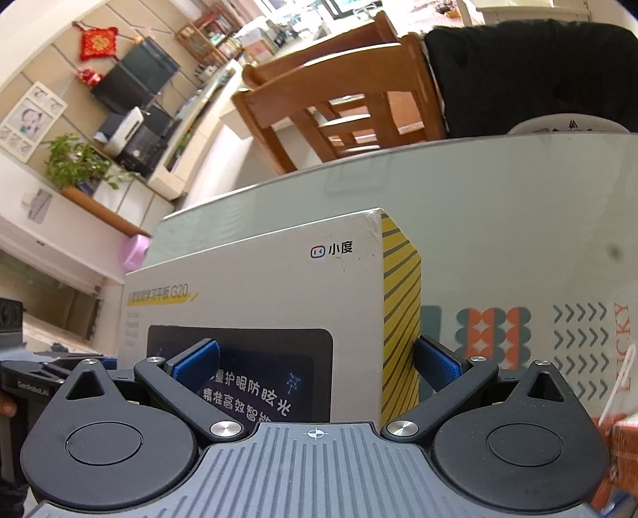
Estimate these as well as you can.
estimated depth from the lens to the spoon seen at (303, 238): Not in the image.
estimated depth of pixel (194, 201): 2.25 m.
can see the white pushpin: No.
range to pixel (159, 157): 2.22 m.
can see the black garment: Yes.
